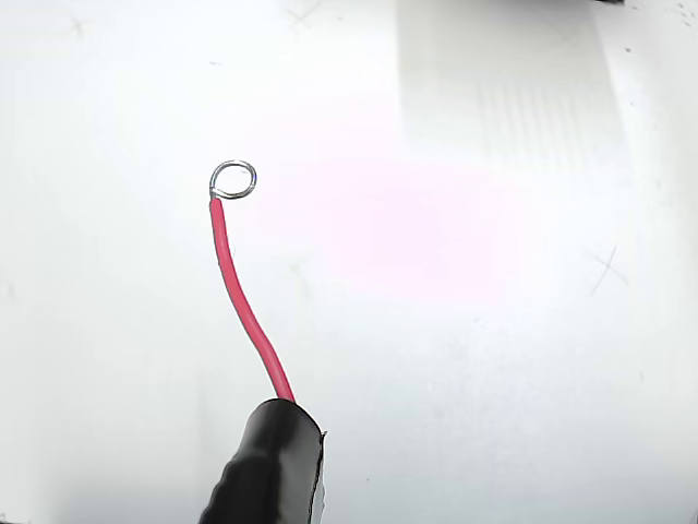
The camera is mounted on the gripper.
The point at 75,100 is less than 40 centimetres from camera, true?
Yes

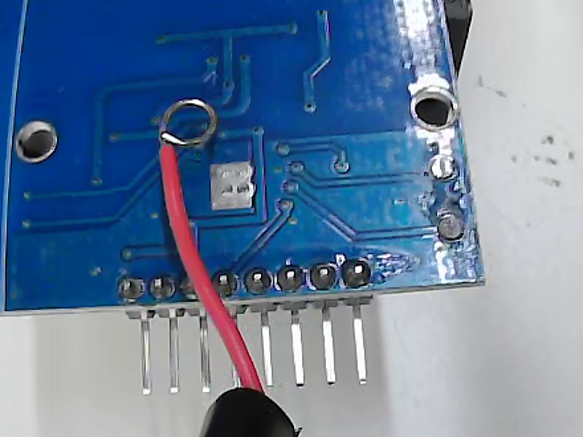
The point at 575,113 is less than 36 centimetres from camera, true?
Yes

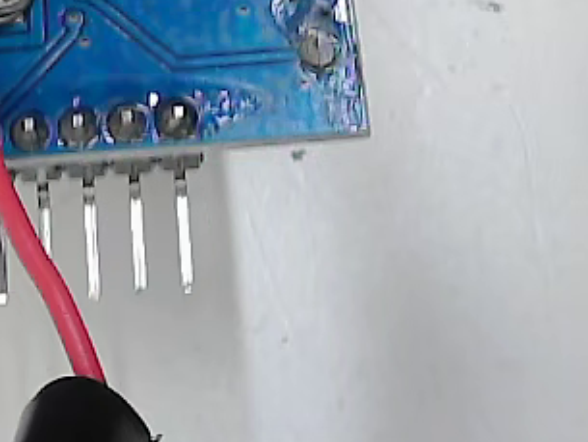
The point at 240,242 is less than 10 centimetres from camera, true?
No

